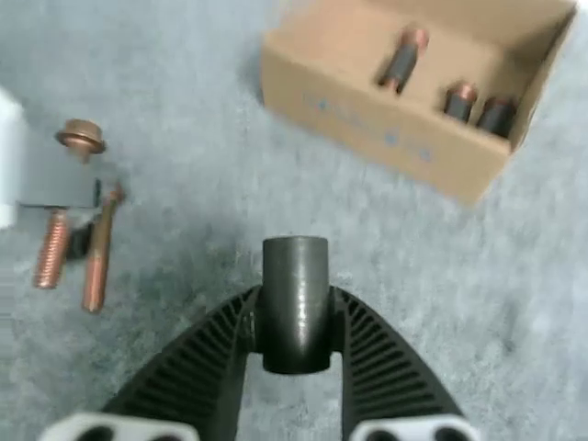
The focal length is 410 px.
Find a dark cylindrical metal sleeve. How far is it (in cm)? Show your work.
Location: (295, 276)
Endpoints: (295, 236), (295, 374)
Span in the image = 374 - 236 = 138 px
Actual span ~ 3.6 cm
Depth = focal length * actual span / span in the image = 410 * 3.6 / 138 = 10.7 cm
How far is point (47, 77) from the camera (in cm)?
29.0
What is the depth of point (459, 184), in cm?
23.6
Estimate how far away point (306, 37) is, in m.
0.282
